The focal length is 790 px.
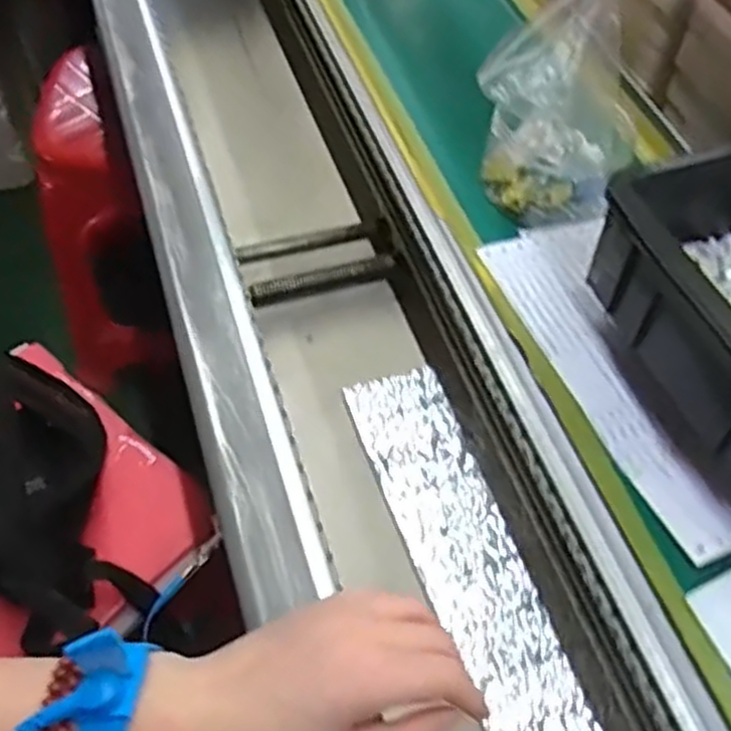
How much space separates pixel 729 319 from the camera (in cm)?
37.6

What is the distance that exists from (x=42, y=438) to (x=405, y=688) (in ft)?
1.604

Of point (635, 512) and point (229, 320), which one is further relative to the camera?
point (229, 320)

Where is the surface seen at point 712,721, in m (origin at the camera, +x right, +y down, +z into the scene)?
(0.163, 0.168, 0.366)

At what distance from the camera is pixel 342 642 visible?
1.029 feet

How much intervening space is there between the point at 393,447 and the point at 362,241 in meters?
0.199

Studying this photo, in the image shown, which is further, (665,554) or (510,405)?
(510,405)

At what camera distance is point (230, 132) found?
0.818m

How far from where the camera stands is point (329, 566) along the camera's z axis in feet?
1.356

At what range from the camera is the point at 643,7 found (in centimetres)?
75.2

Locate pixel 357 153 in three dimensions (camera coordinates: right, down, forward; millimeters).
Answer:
(-7, -176, 667)

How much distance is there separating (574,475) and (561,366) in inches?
2.82

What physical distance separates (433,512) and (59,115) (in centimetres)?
78.9

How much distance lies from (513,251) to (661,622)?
251 mm

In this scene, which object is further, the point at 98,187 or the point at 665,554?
the point at 98,187

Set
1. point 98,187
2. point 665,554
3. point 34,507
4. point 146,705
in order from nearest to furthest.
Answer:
point 146,705 → point 665,554 → point 34,507 → point 98,187

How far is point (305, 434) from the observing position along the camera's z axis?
22.89 inches

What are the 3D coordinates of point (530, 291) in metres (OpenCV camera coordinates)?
(0.106, -0.048, 0.513)

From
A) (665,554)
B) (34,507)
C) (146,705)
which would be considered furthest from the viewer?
(34,507)

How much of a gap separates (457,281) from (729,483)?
210 mm

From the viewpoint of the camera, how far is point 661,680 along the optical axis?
38.0cm

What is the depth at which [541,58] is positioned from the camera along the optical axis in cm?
52.1

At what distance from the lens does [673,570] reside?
1.321ft
